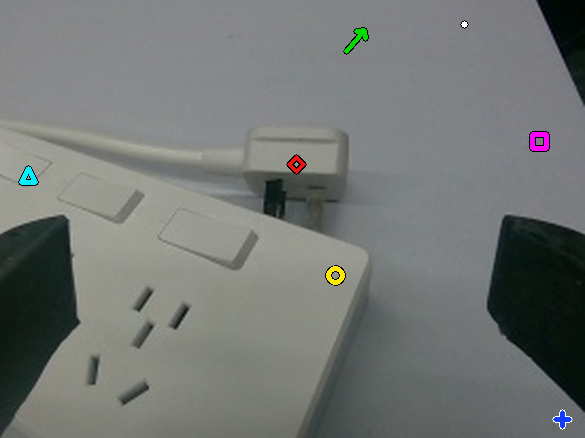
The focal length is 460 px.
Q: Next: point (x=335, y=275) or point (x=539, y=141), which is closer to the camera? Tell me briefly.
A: Closer: point (x=335, y=275)
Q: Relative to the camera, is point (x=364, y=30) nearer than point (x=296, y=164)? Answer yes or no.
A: No.
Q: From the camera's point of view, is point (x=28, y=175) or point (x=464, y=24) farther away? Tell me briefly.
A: Point (x=464, y=24) lies farther out.
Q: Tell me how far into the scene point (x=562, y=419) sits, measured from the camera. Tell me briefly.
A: It's about 14.0 centimeters away.
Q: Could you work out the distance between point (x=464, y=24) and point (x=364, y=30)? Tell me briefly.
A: Approximately 5.3 centimeters.
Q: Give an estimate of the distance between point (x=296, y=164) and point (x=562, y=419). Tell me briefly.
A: It's about 10.6 centimeters.
